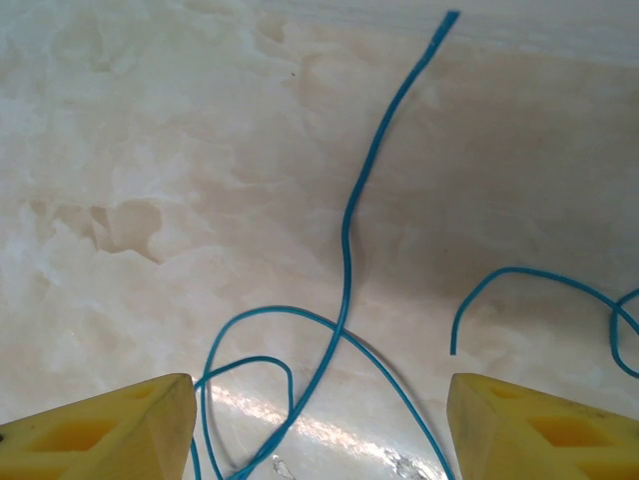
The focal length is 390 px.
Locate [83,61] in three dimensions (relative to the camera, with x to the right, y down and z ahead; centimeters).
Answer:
(-11.4, -8.8, 18.7)

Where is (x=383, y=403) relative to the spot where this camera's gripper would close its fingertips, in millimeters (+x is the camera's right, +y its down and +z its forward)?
(25, 28, 62)

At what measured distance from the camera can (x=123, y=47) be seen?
0.596 feet

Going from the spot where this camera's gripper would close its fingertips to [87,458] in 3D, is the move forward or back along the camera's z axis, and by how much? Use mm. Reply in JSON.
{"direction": "back", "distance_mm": 35}

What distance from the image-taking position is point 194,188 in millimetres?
174

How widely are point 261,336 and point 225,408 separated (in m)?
0.037

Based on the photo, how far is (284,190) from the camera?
164 mm

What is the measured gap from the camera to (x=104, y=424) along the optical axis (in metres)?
0.070

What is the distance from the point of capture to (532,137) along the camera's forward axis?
14.2 centimetres

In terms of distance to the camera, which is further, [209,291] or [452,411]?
[209,291]

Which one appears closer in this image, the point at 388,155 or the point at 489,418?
the point at 489,418

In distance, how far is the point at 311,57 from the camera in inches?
6.32

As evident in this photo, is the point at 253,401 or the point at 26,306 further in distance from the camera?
the point at 26,306

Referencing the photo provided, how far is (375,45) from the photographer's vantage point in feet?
0.507

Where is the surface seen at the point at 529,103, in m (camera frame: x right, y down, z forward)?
(0.076, -0.051, 0.142)

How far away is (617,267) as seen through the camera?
0.445 ft

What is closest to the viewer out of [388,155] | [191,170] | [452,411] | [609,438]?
[609,438]

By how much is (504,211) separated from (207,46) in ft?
0.466

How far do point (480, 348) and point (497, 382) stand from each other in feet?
0.219

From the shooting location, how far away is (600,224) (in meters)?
0.137

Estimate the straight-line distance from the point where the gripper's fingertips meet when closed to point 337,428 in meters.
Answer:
0.078

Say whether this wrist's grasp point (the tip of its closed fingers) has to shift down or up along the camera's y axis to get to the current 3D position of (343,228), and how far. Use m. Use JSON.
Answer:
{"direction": "up", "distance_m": 0.042}

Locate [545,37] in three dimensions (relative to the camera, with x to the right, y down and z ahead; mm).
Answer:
(79, -73, 137)

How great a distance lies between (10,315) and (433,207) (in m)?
0.214

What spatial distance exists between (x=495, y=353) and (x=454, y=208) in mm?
56

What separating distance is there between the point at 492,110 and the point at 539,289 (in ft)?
0.222

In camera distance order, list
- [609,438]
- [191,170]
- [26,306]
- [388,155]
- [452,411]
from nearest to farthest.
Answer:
1. [609,438]
2. [452,411]
3. [388,155]
4. [191,170]
5. [26,306]
